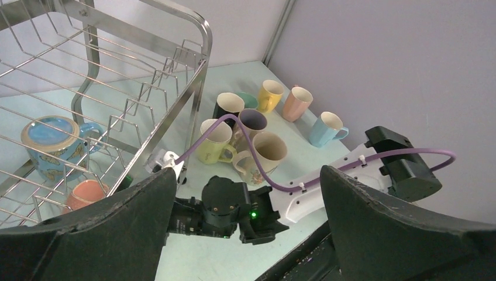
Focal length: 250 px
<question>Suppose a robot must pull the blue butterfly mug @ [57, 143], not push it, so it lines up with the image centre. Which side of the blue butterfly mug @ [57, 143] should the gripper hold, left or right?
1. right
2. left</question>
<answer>1</answer>
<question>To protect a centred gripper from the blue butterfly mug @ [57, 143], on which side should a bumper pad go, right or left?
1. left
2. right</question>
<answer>1</answer>
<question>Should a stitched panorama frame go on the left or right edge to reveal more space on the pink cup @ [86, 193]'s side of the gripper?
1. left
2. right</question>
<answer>1</answer>
